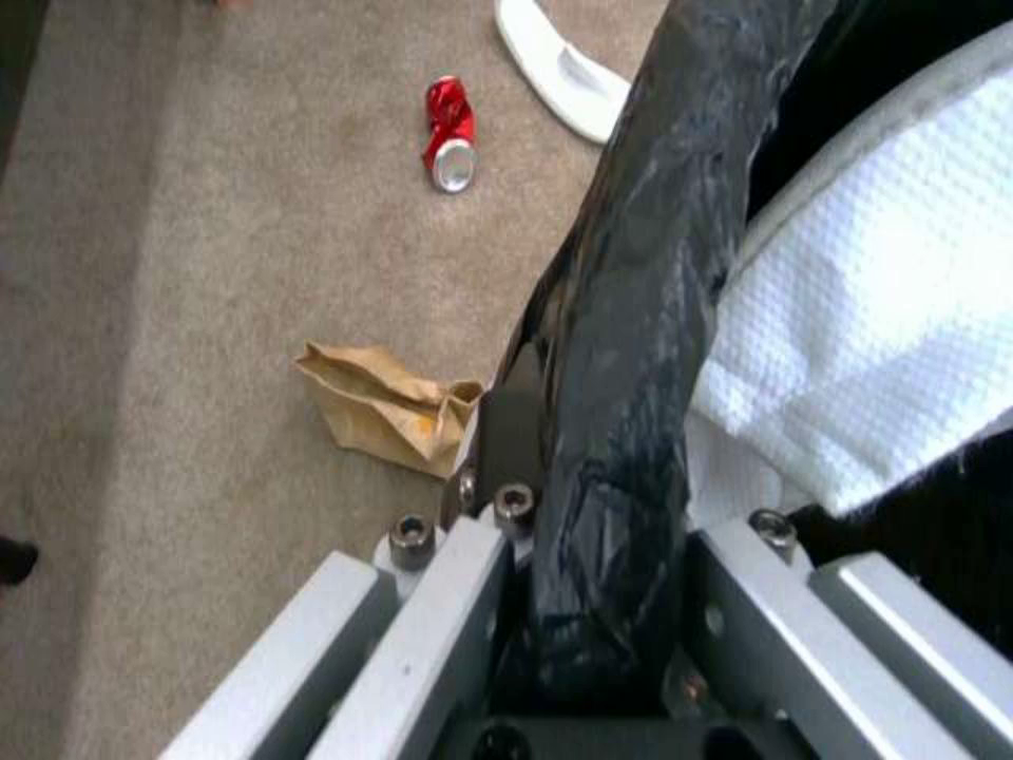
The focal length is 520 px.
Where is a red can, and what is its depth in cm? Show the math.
Location: (452, 156)
Edge pixels: (432, 134), (474, 134)
Span in the image = 474 - 432 = 42 px
True span ≈ 5.3 cm
Depth = focal length × true span / span in the image = 520 × 5.3 / 42 = 65.6 cm
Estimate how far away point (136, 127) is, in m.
0.647
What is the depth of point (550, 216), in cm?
64.1
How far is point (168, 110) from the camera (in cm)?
66.1
